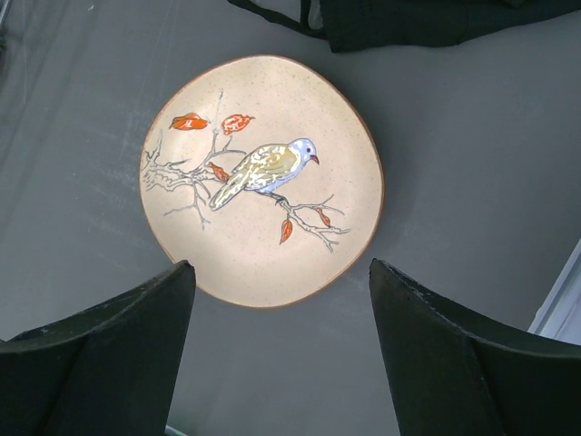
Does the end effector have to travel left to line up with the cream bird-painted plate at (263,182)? yes
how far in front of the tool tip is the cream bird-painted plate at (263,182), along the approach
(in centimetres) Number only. 14.0
